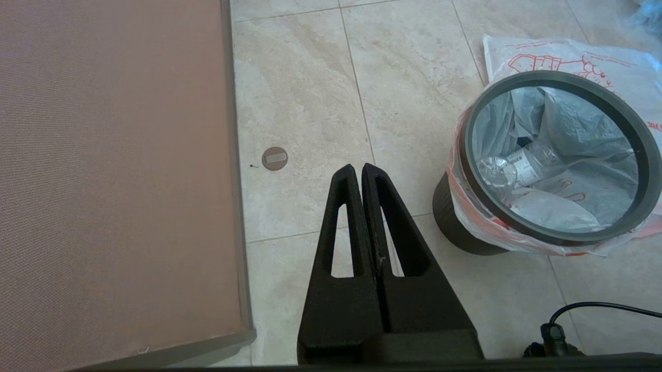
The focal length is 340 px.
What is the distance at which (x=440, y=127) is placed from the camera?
0.74 m

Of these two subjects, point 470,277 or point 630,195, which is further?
point 470,277

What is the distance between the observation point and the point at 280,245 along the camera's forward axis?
652mm

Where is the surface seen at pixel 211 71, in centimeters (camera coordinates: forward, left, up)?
(64.7, 23.3, 22.6)

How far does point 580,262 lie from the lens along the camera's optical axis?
657mm

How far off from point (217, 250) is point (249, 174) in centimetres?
22.6

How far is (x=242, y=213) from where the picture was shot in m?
0.66

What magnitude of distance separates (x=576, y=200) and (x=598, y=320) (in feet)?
1.09

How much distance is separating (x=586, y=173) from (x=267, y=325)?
1.842 ft

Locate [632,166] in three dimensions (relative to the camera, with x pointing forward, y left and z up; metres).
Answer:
(0.428, -0.384, 0.028)

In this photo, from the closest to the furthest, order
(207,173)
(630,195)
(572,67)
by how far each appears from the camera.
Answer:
(630,195)
(207,173)
(572,67)

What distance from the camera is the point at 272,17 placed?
34.04 inches

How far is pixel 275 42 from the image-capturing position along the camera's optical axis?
0.84m

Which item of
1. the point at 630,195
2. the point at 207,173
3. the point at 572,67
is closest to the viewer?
the point at 630,195

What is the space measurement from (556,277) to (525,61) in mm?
460

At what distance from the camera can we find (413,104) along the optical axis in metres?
0.76

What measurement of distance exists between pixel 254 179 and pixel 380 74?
1.259 ft

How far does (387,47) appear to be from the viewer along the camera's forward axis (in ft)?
2.64

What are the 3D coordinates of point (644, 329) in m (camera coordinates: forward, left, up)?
(0.614, -0.571, -0.259)

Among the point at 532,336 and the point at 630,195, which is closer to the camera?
the point at 630,195

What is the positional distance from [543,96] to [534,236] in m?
0.22

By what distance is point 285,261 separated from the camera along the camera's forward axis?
2.108 feet

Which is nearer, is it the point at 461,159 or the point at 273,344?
the point at 461,159
